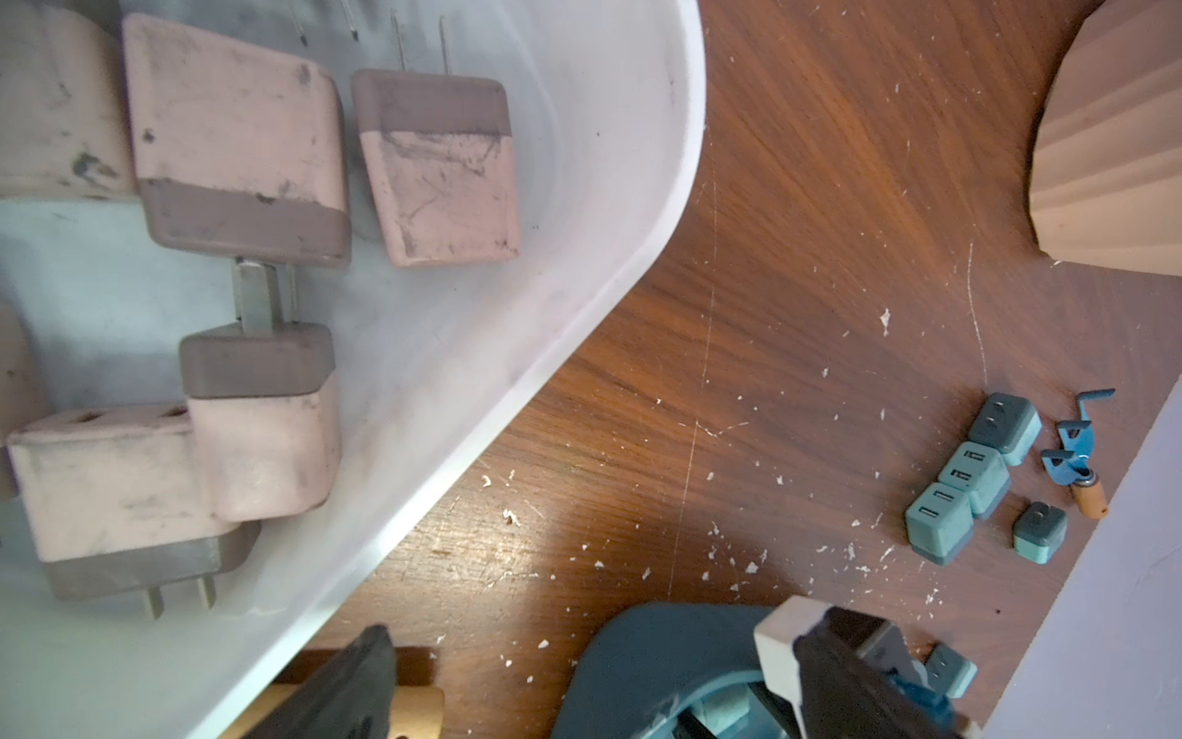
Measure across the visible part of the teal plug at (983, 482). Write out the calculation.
Real span ≈ 4.9 cm
Opposite edges: (950, 458), (1002, 496)
Span in the image = √((1002 − 950)² + (496 − 458)²) = 64 px
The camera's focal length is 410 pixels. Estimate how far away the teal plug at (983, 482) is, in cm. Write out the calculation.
Depth = focal length × real span ÷ span in the image = 410 × 4.9 ÷ 64 = 31.4 cm
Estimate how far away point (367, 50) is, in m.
0.124
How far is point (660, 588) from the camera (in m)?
0.236
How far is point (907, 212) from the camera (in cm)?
24.0
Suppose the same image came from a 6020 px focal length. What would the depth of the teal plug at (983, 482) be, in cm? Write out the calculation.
Depth = focal length × real span ÷ span in the image = 6020 × 4.9 ÷ 64 = 460.9 cm
